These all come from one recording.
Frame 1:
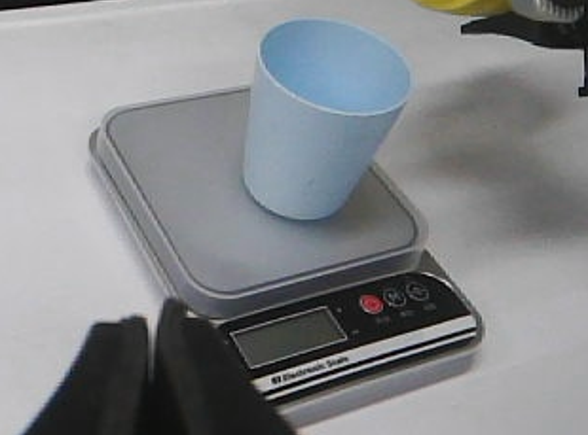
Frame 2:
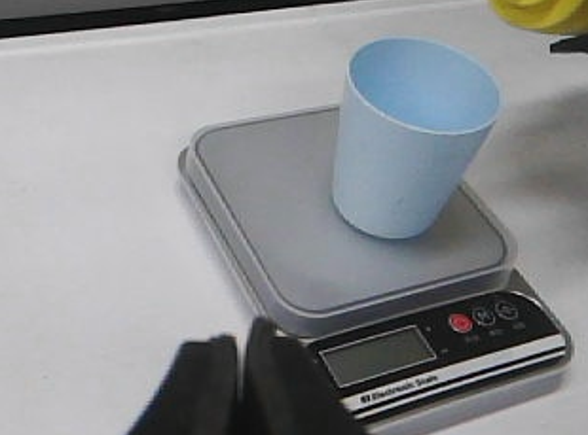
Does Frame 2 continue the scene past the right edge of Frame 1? no
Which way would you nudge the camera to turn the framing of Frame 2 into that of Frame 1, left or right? right
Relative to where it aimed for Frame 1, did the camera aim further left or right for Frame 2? left
